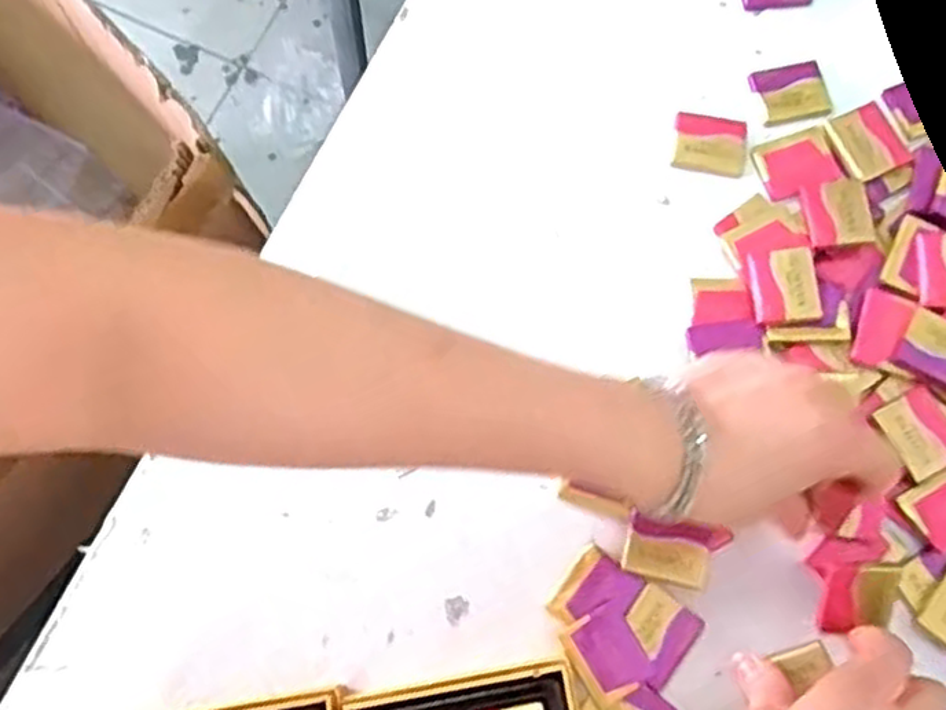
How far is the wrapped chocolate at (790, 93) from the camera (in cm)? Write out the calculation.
Edges: (751, 91), (822, 76)
Real size ≈ 4.0 cm
Apparent size = √((822 - 751)² + (91 - 76)²) = 73 px
Focal length ≈ 930 px
Distance from the camera = focal length · real size / apparent size = 930 · 4.0 / 73 = 51.0 cm
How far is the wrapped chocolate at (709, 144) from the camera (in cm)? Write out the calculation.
Edges: (675, 139), (747, 150)
Real size ≈ 4.0 cm
Apparent size = √((747 - 675)² + (150 - 139)²) = 73 px
Distance from the camera = focal length · real size / apparent size = 930 · 4.0 / 73 = 51.0 cm
